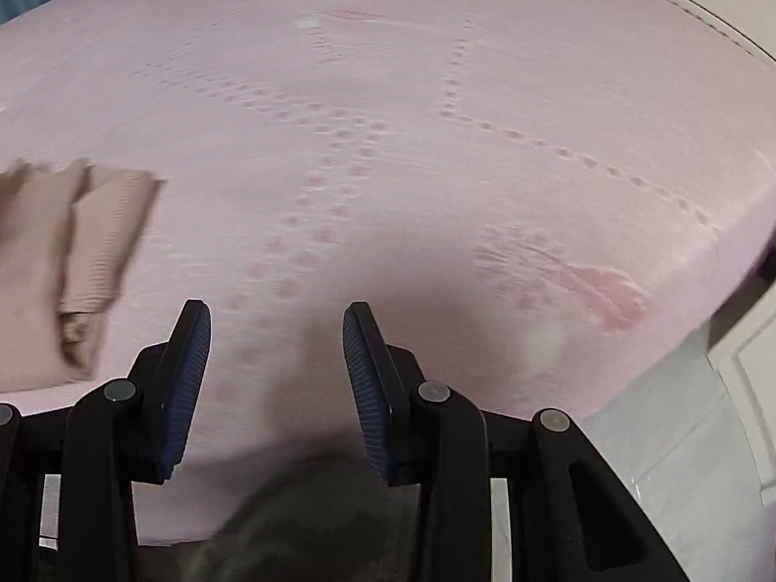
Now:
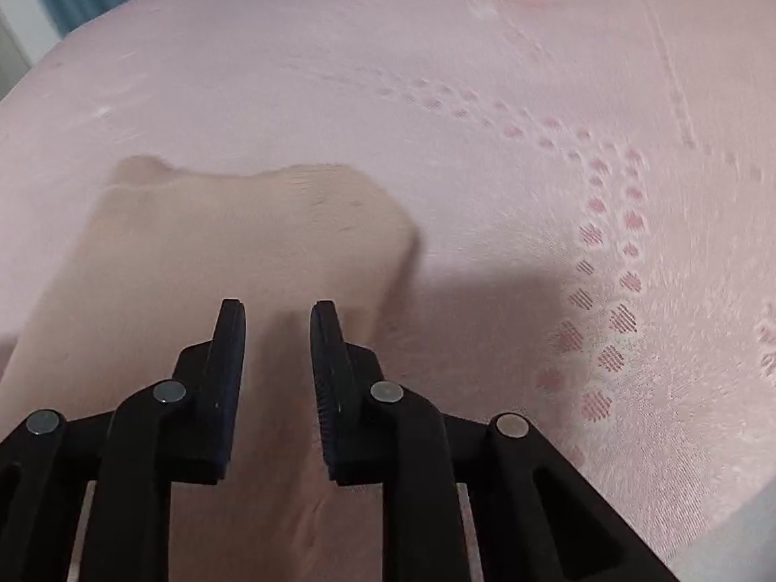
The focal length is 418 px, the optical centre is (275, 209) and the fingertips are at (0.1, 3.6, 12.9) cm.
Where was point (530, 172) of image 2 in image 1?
[280, 142]
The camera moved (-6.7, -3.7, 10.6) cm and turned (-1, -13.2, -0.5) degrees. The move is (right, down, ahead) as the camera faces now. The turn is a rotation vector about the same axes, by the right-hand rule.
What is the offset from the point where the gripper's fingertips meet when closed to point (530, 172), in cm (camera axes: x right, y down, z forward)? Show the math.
Same point in image 1: (280, 142)
Lens distortion: too large to triangulate
Estimated depth ≈ 20.7 cm
Right of the camera ≈ 14.6 cm
Down from the camera ≈ -2.2 cm
From the fingertips = (right, down, depth) - fingertips = (14.6, -2.2, 20.7) - (0.1, 3.6, 12.9) = (14.5, -5.8, 7.8) cm
Would closing now pinch that exact spot? no
